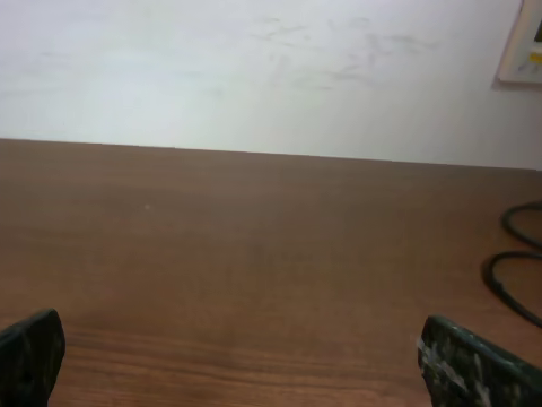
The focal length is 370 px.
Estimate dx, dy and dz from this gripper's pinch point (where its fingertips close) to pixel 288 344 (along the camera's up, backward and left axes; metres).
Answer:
(-0.078, -0.201, -0.021)

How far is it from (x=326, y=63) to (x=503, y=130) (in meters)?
0.305

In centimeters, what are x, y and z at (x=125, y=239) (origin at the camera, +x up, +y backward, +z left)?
(-3.9, -39.4, 16.1)

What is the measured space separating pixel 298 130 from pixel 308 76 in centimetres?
8.7

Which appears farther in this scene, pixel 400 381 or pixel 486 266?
pixel 486 266

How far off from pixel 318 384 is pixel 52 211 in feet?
1.191

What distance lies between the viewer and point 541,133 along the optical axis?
61.0 cm

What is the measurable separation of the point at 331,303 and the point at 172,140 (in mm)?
407

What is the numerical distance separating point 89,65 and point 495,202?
0.635 metres

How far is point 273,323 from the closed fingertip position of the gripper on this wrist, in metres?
0.227

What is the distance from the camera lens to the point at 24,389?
0.251ft

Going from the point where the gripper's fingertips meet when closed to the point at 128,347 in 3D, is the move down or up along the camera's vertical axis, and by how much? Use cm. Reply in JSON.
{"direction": "down", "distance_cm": 7.8}

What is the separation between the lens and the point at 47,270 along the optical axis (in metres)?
0.342

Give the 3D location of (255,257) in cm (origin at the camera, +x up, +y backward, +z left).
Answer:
(-5.6, -38.5, 1.7)

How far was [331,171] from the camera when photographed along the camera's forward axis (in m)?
0.583

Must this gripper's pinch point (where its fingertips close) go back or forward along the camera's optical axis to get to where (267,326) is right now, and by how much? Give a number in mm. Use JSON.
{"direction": "forward", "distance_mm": 215}

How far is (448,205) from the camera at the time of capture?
515 millimetres

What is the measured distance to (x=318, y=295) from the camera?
1.132 feet

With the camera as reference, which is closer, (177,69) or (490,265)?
(490,265)

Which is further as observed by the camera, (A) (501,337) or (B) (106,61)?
(B) (106,61)

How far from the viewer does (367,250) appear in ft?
1.347

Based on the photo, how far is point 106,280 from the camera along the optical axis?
337 millimetres

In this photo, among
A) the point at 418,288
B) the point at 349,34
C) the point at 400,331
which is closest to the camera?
the point at 400,331

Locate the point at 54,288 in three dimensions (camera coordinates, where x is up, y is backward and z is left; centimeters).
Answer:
(-7.9, -32.3, 19.9)

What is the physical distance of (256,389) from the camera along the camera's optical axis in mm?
260

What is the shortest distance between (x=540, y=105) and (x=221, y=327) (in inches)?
23.25

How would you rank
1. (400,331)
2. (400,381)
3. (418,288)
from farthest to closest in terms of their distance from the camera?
(418,288)
(400,331)
(400,381)
